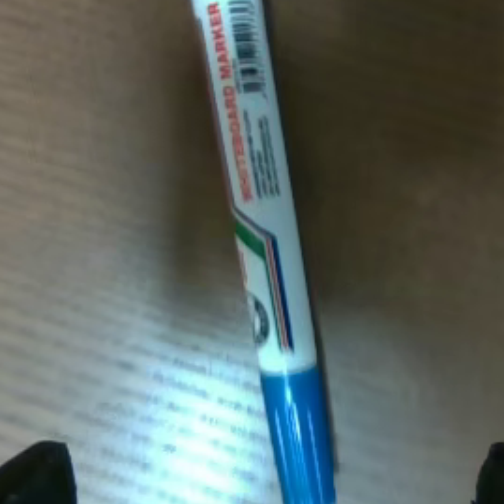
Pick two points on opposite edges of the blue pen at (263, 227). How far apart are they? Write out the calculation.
Real size ≈ 1.4 cm
Edge pixels: (235, 233), (296, 222)
Size in the image = sqrt((296 - 235)^2 + (233 - 222)^2) = 62 px
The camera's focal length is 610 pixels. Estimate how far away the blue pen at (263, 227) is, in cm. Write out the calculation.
Distance from the camera = focal length * real size / size in the image = 610 * 1.4 / 62 = 13.8 cm
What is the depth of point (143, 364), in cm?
16.5
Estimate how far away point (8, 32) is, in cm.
15.4
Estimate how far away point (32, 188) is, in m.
0.16
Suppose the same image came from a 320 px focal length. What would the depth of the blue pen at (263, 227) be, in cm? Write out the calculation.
Distance from the camera = focal length * real size / size in the image = 320 * 1.4 / 62 = 7.2 cm
